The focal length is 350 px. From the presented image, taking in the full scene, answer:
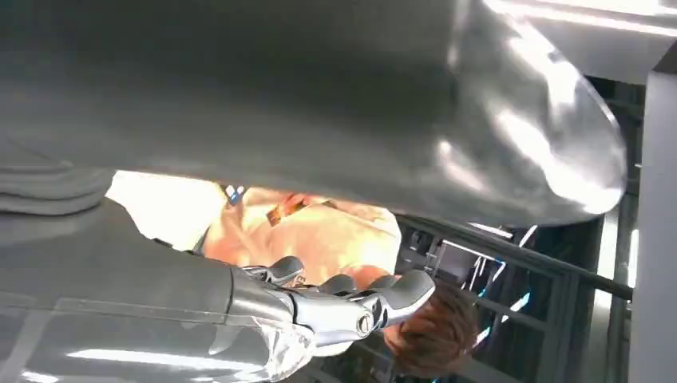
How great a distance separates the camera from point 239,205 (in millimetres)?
746
